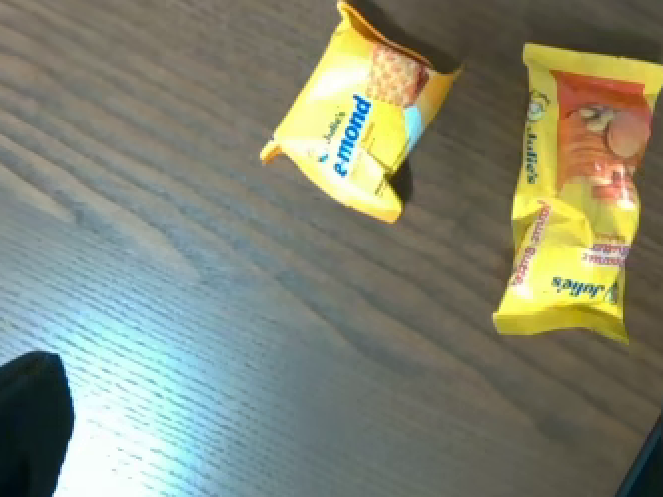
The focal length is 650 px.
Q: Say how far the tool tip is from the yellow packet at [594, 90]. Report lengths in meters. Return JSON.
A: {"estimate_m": 0.207}
